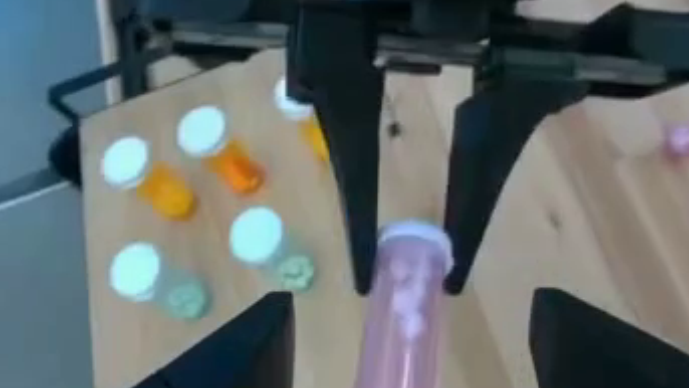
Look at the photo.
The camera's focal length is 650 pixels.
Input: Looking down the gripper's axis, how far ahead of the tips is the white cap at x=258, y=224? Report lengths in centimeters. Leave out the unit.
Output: 18.6
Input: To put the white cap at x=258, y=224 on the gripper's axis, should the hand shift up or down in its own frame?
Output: down
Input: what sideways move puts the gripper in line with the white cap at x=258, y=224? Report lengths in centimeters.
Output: 5.5 to the left
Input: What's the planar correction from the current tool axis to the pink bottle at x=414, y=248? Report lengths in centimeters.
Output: 0.9 to the right; 2.6 down
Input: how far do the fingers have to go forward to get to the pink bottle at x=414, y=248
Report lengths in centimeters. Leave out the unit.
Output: 9.0
